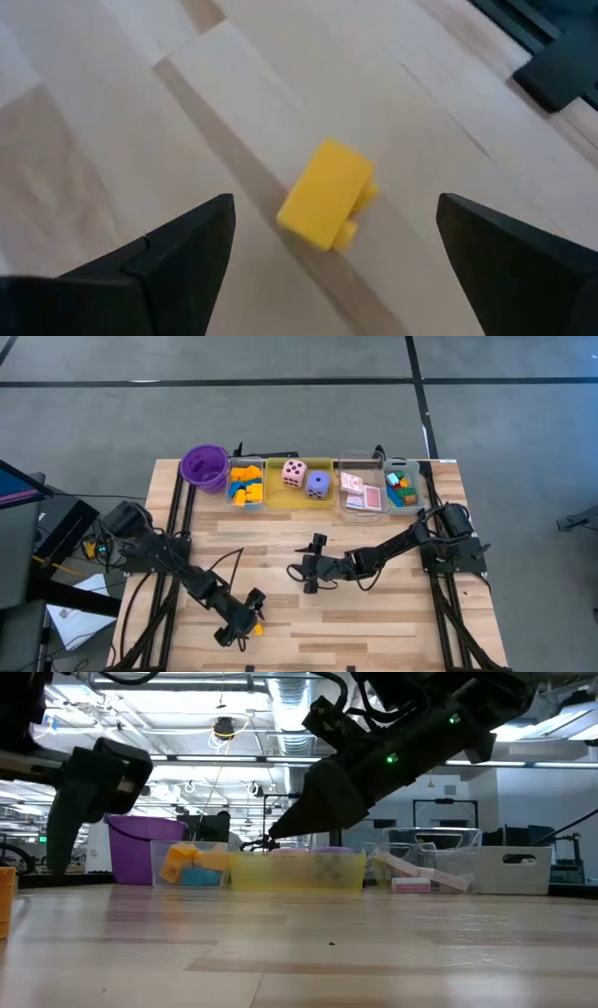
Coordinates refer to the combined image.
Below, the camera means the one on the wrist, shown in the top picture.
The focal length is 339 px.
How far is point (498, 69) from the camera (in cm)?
15.6
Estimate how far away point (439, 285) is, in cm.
12.9
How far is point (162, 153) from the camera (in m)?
0.15
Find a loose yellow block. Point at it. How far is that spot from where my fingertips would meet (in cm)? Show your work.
Where the fingertips would meet: at (342, 211), depth ≈ 11.0 cm
Loose yellow block: at (327, 192), depth ≈ 10.9 cm
Ahead = object depth − fingertip depth = 10.9 − 11.0 = -0.1 cm
Right of the fingertips ≈ -0.5 cm
Down from the fingertips ≈ -0.6 cm
Straight-line distance = √(ahead² + right² + down²) = √((-0.1)² + (-0.5)² + (-0.6)²) = 0.8 cm
